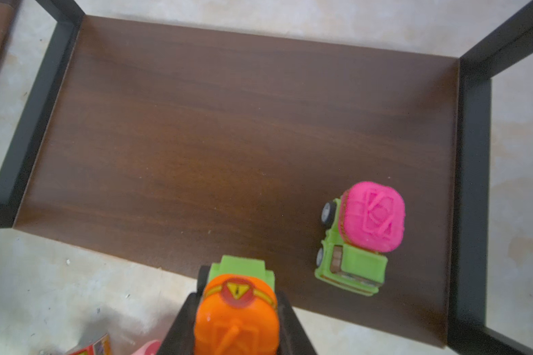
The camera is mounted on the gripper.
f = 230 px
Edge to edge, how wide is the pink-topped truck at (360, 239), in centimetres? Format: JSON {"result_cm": 3.9}
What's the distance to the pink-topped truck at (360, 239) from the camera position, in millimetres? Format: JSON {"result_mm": 103}
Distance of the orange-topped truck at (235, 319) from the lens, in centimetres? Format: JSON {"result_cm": 6.2}
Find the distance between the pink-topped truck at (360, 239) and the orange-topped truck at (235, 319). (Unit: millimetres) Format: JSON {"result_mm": 70}
